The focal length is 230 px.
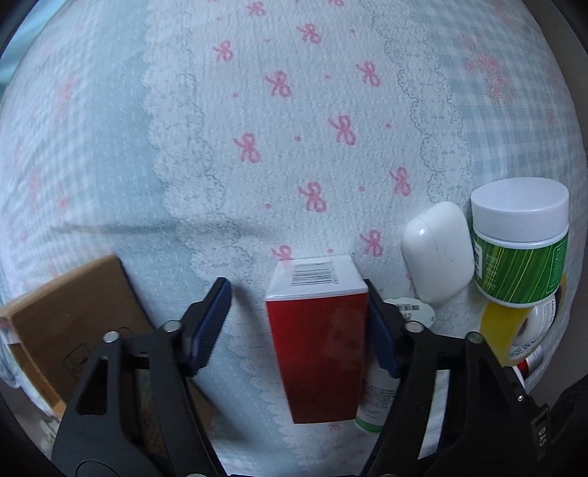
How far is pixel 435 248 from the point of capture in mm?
98

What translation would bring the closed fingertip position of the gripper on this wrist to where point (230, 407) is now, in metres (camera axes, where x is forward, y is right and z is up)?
(0.011, -0.054, -0.123)

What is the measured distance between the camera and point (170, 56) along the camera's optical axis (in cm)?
9.1

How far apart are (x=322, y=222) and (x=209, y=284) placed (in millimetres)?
72

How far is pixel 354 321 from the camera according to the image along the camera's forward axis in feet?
0.26

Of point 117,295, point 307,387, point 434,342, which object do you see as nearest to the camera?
point 434,342

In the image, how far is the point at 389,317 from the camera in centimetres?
7.9

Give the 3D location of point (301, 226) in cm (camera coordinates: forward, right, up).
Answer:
(11.0, 0.4, -0.1)

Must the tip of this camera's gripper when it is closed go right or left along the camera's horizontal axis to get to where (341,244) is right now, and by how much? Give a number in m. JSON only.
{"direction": "right", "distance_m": 0.024}

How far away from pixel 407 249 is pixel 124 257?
17.1 centimetres

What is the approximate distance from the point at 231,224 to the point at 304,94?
0.242 feet

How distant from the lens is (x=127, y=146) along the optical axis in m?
0.10

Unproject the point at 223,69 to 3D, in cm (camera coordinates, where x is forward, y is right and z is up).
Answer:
(9.4, -3.6, 8.1)

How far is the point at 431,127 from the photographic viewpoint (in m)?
0.10

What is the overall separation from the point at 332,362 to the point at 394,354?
0.03 m

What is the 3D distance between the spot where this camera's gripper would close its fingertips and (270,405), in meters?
0.11

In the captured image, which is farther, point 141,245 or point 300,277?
point 141,245

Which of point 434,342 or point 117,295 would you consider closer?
point 434,342

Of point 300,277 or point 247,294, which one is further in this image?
point 247,294

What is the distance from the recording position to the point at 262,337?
0.12 metres

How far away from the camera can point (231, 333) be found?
0.12 meters

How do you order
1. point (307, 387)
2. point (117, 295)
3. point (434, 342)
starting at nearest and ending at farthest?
point (434, 342)
point (307, 387)
point (117, 295)

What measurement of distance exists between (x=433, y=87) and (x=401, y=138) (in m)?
0.04

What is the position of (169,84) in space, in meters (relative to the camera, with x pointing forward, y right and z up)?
(0.095, -0.070, 0.079)

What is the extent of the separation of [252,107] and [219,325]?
0.343 ft

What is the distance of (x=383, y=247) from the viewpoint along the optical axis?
0.11 meters

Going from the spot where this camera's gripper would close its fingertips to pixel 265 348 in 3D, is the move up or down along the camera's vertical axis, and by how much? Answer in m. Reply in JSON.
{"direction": "down", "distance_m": 0.043}
